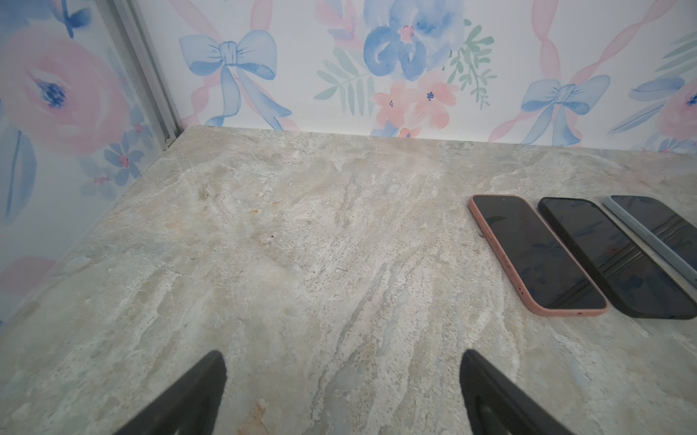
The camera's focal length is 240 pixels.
Guess how far the spot at column 368, row 107 is from the lens. Answer in inches.
~16.9 inches
Along the viewing direction, how far away is the spot at column 164, row 351 in inches?
~7.0 inches
Please report the distance between the lens and the spot at column 257, row 256. Answer in inches.
~9.4 inches
What is the distance between the spot at column 368, row 107 and the spot at column 162, row 83, measured point to point in inches?
~13.1 inches
The spot at column 569, row 40 — depth in inches?
~15.1 inches
